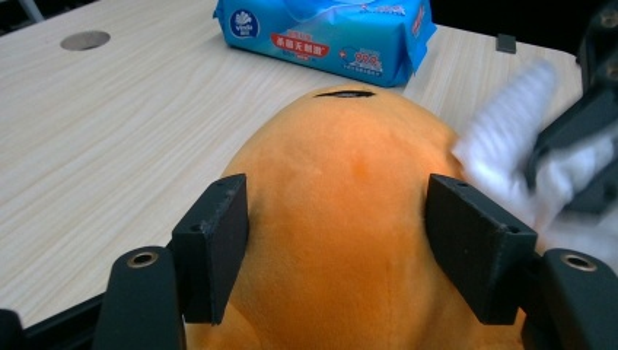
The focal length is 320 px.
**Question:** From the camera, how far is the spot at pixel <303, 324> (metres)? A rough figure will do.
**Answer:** Around 0.09 metres.

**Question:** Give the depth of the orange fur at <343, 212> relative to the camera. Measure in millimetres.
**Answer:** Around 91 millimetres.

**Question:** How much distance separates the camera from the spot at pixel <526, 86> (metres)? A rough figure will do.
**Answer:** Around 0.11 metres.

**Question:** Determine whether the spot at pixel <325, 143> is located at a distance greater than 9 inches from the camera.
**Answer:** No.

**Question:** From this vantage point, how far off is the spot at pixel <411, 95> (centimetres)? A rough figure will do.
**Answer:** Around 30 centimetres.

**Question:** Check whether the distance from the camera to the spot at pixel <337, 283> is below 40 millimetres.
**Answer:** No.

